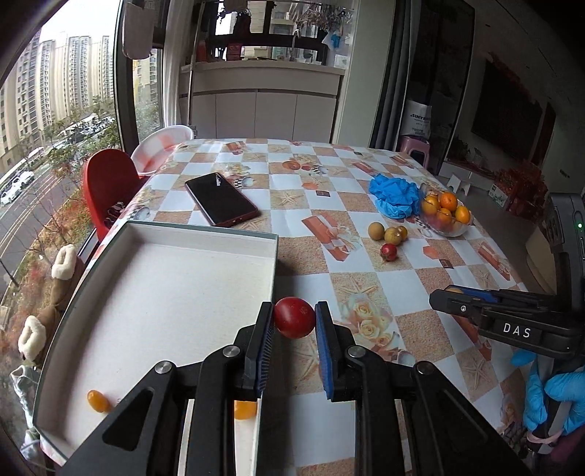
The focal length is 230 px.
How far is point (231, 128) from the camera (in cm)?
143.0
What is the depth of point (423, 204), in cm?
35.2
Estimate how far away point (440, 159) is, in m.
1.94
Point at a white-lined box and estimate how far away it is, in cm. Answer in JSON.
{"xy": [165, 293], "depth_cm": 21.2}
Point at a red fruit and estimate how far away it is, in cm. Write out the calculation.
Pixel: (294, 317)
Edge pixels: (294, 297), (294, 339)
Size in the image = 339 − 297 = 42 px
Physical size ≈ 2.2 cm
Distance = focal length × physical size ÷ size in the image = 230 × 2.2 ÷ 42 = 12.0 cm
